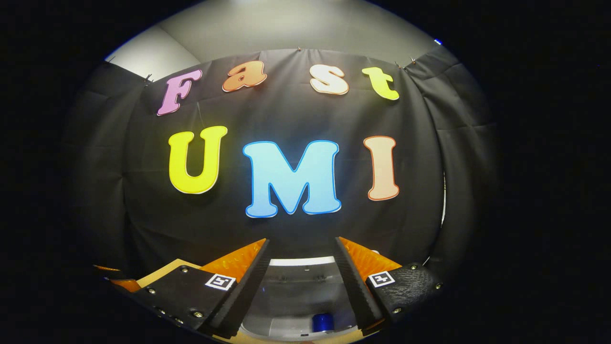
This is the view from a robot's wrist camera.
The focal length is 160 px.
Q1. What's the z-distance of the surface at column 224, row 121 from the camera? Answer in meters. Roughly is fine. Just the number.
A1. 0.53

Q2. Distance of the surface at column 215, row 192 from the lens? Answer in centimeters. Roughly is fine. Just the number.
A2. 52

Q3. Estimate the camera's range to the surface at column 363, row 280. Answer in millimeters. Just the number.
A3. 66

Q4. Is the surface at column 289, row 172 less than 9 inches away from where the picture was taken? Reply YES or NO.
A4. NO

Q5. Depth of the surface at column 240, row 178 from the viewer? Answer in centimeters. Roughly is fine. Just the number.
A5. 52

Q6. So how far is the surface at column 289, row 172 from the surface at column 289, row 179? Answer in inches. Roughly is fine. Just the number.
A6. 1

